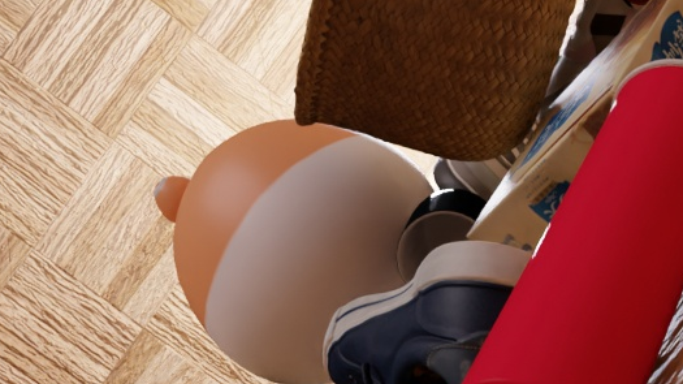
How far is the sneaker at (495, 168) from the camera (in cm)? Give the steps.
Edge pixels: (436, 191), (569, 80)
Real size parallel to the image plane: about 17.5 cm
Size in the image = sqrt((569 - 436)^2 + (191 - 80)^2) = 173 px
Focal length: about 1190 px
Distance from the camera = focal length * real size / size in the image = 1190 * 17.5 / 173 = 120.4 cm
